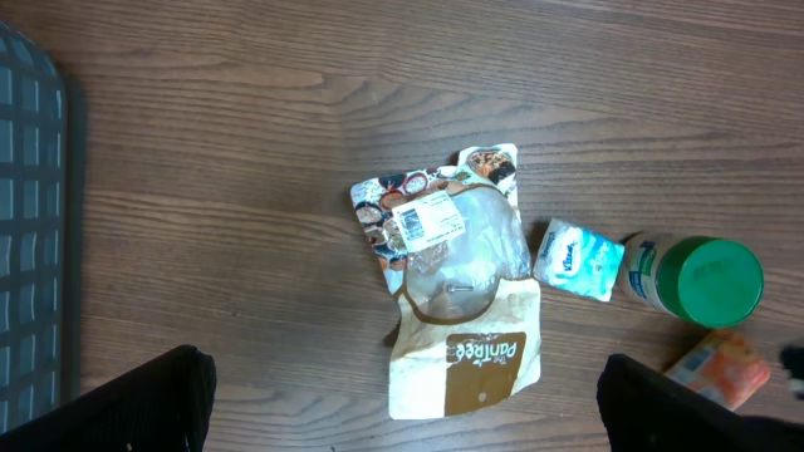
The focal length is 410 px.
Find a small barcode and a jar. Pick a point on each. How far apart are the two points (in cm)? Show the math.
Small barcode: pixel (415, 232), depth ≈ 31.5 cm
Jar: pixel (694, 275), depth ≈ 29.3 cm
Difference in the image plane ≈ 20.4 cm
Depth difference = 31.5 - 29.3 = 2.2 cm
Distance = sqrt(difference in the image plane^2 + depth difference^2) = sqrt(20.4^2 + 2.2^2) = 20.5 cm
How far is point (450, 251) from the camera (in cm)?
33.8
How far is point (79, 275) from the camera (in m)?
0.351
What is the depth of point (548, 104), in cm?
36.5
